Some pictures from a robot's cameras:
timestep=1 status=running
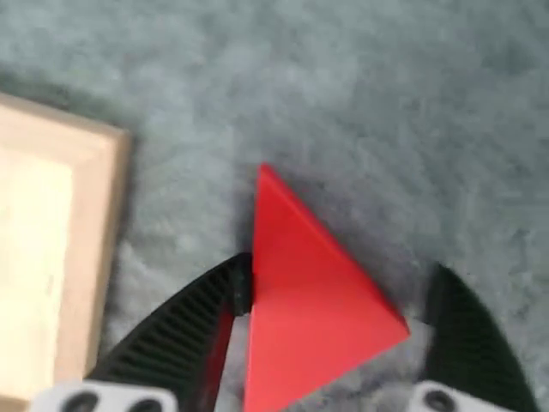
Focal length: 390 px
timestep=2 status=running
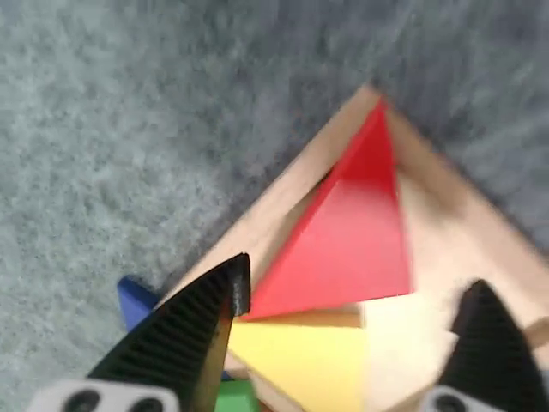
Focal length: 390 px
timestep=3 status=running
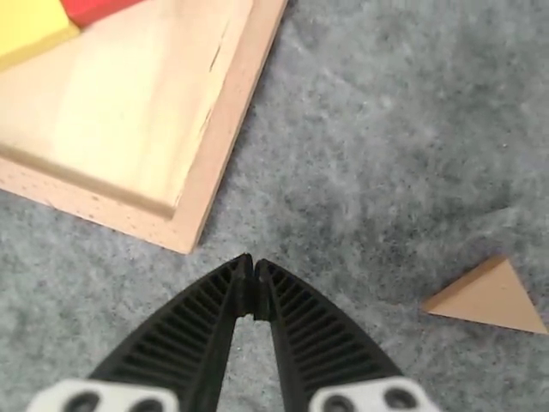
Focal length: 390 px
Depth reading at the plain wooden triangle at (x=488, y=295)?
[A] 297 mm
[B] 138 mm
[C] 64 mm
[B]
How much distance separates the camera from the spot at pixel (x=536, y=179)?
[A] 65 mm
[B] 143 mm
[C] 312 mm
[B]
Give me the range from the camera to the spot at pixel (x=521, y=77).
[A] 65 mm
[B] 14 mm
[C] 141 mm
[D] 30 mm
[C]
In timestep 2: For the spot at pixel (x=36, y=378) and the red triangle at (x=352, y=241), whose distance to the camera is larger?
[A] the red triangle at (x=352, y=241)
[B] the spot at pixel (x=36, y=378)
[B]
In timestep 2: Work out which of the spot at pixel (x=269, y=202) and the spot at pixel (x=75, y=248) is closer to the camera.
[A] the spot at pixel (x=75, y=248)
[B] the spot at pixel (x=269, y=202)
[B]
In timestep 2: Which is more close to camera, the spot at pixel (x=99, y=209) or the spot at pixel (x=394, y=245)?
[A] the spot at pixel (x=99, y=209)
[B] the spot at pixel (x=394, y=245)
[B]
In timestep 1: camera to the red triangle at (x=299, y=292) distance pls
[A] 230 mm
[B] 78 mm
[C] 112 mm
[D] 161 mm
[C]
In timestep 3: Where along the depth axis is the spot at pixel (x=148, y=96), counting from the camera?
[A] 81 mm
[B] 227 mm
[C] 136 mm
[C]
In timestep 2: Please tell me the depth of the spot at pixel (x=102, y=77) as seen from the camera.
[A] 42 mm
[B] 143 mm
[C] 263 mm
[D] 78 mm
[B]
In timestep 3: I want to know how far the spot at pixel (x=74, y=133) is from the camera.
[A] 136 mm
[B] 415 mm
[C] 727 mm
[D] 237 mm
[A]
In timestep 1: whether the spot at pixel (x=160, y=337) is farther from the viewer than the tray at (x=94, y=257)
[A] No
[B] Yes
[A]
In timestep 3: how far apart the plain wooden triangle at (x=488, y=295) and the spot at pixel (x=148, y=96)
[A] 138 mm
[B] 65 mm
[A]
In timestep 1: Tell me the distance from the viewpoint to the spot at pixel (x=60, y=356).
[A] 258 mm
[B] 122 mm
[B]
